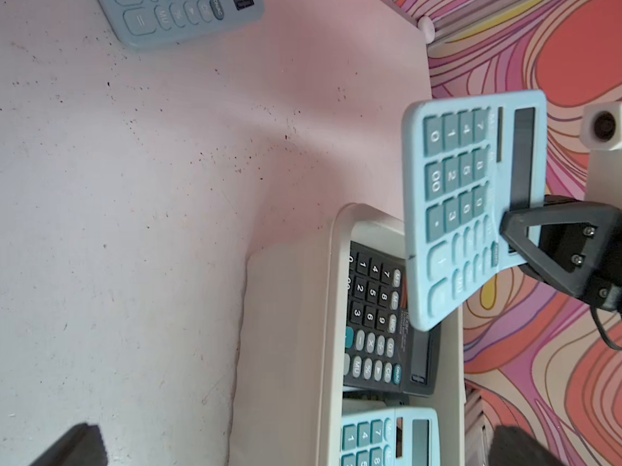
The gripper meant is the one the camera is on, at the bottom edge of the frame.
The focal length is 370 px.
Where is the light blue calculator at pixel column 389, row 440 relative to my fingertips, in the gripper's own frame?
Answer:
Right 2.6 in, down 8.5 in, forward 6.3 in.
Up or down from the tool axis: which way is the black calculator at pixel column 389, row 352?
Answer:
Down.
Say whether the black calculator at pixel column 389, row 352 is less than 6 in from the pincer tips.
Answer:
No.
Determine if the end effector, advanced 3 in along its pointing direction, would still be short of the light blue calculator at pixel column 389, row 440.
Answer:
Yes.
